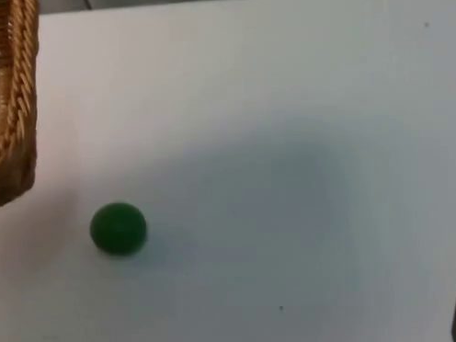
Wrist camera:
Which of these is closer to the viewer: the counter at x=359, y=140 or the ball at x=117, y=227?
ball
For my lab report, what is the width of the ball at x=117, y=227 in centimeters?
4.4
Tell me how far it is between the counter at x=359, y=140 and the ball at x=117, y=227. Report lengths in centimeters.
23.1
